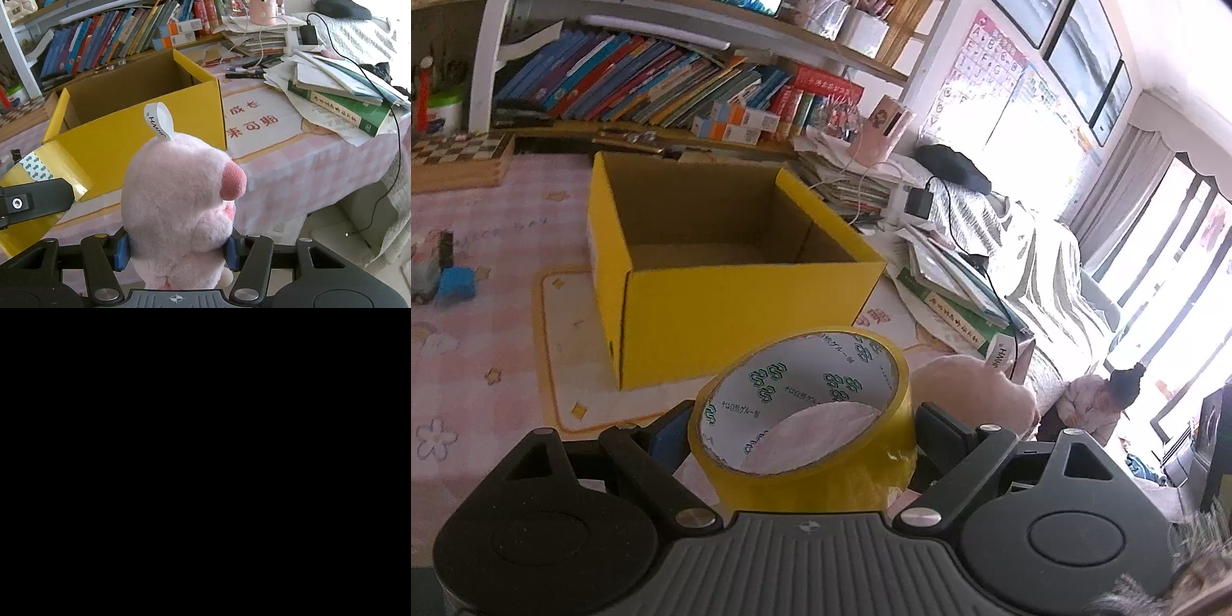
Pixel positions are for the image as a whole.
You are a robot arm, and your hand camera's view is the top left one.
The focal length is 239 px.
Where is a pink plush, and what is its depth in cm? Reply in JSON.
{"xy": [181, 202], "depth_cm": 10.2}
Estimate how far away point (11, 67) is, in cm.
81.8
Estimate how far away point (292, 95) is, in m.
0.432
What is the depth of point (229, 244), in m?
0.103
